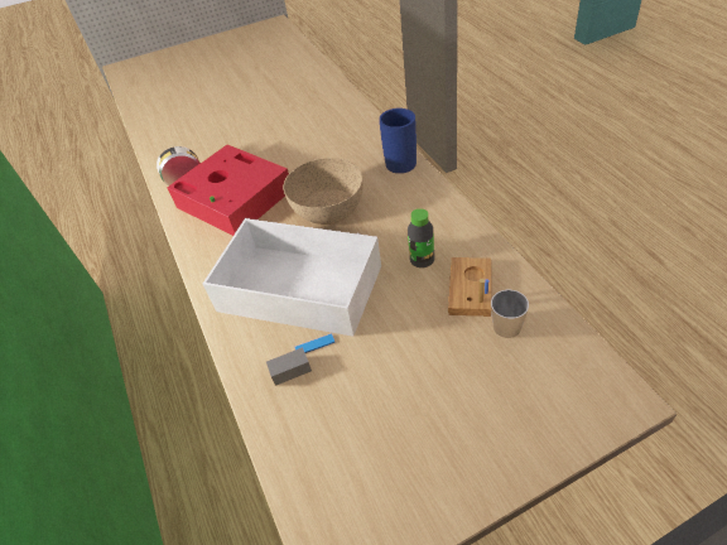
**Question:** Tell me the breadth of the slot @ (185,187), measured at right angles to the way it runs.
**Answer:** 0.025 meters

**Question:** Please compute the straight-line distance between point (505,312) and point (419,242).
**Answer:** 0.186 meters

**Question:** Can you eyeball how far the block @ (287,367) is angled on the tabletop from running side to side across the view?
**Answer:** 22°

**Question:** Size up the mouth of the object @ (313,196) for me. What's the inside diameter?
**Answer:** 0.149 meters

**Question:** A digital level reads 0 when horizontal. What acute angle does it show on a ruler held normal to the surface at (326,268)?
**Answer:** 90°

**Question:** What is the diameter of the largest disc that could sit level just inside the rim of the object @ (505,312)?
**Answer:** 0.054 meters

